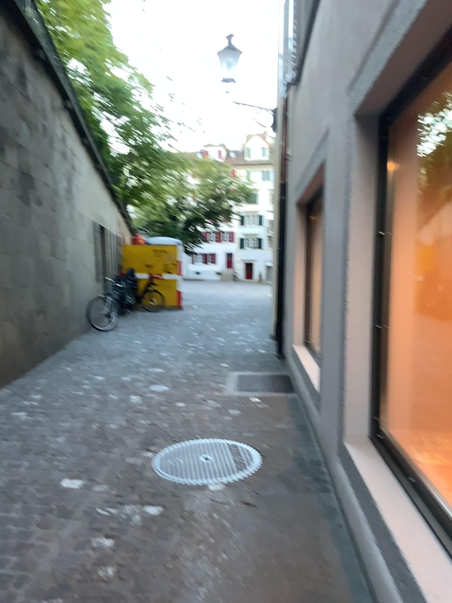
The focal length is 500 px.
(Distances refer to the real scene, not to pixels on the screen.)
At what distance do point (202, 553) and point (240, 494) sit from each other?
614mm

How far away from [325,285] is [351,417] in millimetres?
901

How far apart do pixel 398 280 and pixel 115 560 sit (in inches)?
74.7

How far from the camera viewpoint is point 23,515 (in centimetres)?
257

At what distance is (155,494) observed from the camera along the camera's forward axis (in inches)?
112

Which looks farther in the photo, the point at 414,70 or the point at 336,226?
the point at 336,226

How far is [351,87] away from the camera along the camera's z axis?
2.55 meters

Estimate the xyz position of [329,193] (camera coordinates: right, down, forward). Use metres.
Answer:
(0.67, -0.65, 3.22)

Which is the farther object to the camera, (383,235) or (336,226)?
(336,226)

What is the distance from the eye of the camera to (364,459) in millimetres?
2432

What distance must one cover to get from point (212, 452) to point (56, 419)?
1436mm

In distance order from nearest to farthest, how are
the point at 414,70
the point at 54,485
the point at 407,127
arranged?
the point at 414,70, the point at 407,127, the point at 54,485

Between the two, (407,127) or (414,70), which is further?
(407,127)

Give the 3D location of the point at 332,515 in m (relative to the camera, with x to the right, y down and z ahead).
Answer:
(0.55, 1.13, 2.56)

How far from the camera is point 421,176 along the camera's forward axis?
8.38 feet

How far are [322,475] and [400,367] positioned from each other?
88 centimetres

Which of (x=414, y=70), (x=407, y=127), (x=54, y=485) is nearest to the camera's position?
(x=414, y=70)

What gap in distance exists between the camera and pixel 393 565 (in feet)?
5.59

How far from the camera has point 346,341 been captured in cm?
268

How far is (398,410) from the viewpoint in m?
2.64

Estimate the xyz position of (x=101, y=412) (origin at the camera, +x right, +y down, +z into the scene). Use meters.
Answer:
(-1.08, 1.02, 4.36)

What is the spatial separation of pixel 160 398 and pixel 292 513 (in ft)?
8.18

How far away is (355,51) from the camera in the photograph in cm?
246
